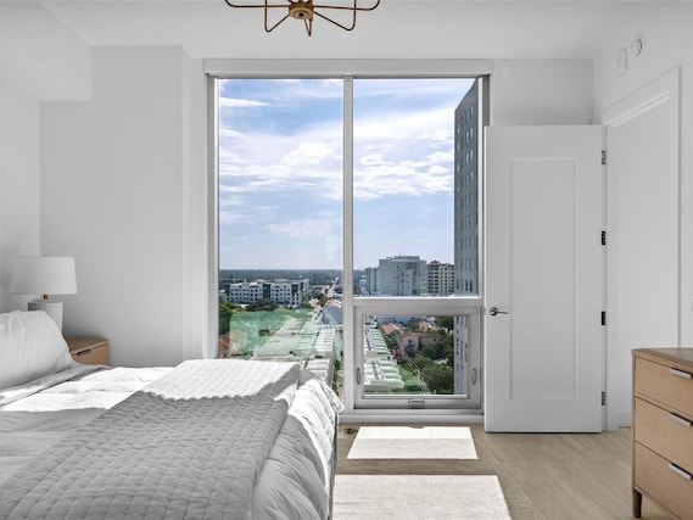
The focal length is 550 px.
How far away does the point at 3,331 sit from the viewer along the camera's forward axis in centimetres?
250

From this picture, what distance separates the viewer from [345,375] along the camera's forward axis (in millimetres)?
4207

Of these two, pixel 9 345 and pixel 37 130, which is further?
pixel 37 130

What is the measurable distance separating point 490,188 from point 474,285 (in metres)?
0.79

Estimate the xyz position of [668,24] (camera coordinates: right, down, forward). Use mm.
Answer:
(1801, -1316, 3054)

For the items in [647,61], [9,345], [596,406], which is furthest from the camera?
[596,406]

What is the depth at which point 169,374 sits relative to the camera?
243 centimetres

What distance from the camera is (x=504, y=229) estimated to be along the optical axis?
3912 millimetres

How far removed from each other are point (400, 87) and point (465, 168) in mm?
816

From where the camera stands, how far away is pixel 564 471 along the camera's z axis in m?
3.16

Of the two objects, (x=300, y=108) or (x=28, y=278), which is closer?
(x=28, y=278)

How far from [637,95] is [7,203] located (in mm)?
4107

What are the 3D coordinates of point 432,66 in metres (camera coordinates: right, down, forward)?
(0.65, -1.46, 4.12)

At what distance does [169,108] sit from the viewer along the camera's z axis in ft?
12.9

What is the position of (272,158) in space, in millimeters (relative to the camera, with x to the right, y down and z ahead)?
(-582, -792, 4283)

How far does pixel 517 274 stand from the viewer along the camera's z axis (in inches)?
155

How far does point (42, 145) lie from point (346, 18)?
235 cm

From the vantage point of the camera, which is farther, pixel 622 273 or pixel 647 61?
pixel 622 273

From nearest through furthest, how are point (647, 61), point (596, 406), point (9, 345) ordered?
point (9, 345), point (647, 61), point (596, 406)

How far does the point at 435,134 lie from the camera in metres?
4.28

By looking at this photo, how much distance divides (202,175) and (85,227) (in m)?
0.91

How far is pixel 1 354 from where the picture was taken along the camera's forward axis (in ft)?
7.91

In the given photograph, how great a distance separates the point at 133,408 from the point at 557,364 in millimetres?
3039
